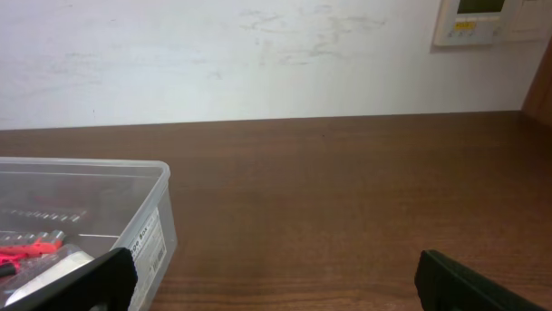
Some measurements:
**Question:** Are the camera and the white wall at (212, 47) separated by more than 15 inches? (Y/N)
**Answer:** Y

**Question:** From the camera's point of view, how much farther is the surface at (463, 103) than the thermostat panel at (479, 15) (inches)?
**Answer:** 3.7 inches more distance.

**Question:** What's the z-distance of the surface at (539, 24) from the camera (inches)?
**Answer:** The depth is 21.9 inches.

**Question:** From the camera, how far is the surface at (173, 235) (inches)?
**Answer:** 12.3 inches or so.

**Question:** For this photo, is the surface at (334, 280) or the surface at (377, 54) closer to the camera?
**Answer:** The nearer one is the surface at (334, 280).

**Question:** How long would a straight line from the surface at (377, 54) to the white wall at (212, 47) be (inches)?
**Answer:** Close to 12.5 inches.

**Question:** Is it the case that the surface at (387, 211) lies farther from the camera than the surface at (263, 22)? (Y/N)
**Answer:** N

